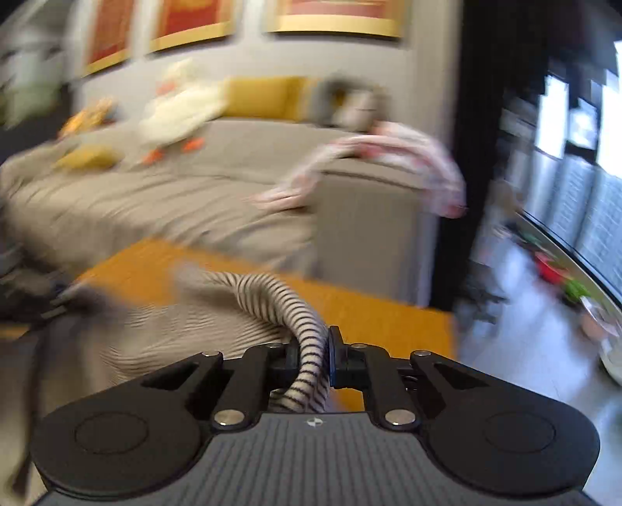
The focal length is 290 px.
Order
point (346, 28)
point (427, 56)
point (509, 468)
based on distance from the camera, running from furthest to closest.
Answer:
point (346, 28)
point (427, 56)
point (509, 468)

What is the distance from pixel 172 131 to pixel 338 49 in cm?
89.5

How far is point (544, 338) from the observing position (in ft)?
3.489

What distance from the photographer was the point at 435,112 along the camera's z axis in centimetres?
83.3

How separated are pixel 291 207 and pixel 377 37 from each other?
3.453ft

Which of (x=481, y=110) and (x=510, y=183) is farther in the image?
(x=510, y=183)

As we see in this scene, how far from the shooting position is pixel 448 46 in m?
0.683

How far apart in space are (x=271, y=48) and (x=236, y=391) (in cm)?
160.3

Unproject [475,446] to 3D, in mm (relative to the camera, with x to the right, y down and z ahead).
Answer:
(32, 36, 44)

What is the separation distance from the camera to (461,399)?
0.193ft

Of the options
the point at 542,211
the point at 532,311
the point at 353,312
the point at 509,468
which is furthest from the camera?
the point at 542,211

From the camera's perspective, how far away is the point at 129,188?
2.721ft

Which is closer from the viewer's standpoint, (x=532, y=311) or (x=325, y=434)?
(x=325, y=434)

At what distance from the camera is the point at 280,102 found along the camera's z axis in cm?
114.4

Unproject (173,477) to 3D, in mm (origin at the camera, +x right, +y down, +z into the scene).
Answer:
(-26, 39, 38)

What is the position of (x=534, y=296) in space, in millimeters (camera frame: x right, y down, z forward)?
(1324, 183, 1373)

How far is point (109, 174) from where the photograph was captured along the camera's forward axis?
972 mm

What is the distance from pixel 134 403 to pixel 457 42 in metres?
1.126

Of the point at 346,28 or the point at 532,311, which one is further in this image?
the point at 532,311

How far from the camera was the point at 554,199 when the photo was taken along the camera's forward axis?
209.4 cm

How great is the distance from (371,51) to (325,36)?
0.243m

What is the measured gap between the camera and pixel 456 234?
3.649 ft

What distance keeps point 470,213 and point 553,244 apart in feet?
5.165
